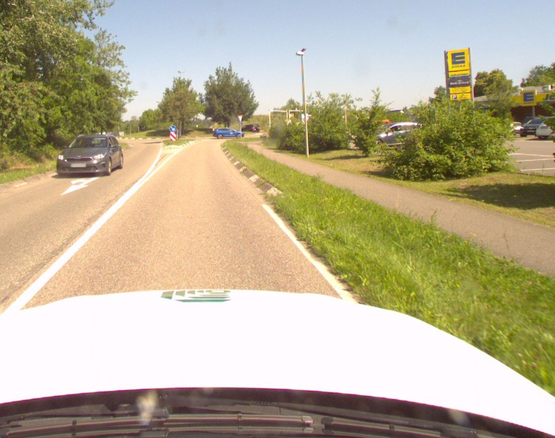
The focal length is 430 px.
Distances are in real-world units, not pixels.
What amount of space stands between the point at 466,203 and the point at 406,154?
17.9 feet

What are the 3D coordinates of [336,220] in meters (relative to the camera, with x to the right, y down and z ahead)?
(0.80, -0.01, 6.74)

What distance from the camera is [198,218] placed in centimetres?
741

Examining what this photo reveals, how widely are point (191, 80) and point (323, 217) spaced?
63918mm

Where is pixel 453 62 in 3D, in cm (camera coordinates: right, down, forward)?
(1575, -1426, 4105)

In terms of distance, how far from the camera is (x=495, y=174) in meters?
14.5

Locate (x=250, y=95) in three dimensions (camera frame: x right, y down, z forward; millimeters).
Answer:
(-4659, -20472, 70960)

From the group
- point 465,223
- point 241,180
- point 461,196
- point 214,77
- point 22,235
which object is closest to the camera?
point 22,235

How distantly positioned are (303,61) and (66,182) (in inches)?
668

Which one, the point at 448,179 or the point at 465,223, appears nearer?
the point at 465,223

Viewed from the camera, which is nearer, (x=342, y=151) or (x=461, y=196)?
(x=461, y=196)

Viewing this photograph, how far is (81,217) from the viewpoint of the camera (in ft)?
23.4

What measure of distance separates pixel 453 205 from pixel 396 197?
1327 millimetres

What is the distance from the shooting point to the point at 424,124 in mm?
14869

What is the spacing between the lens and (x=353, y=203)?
8.89 metres

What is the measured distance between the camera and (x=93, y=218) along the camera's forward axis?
23.6 feet

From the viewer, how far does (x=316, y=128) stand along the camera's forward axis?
92.4ft

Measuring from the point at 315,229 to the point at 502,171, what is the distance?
10791 millimetres

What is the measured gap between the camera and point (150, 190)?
412 inches

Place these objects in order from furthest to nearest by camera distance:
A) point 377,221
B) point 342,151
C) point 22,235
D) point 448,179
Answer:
1. point 342,151
2. point 448,179
3. point 377,221
4. point 22,235

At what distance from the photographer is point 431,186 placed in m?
13.0

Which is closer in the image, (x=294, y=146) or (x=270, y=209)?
(x=270, y=209)

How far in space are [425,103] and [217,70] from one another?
197ft
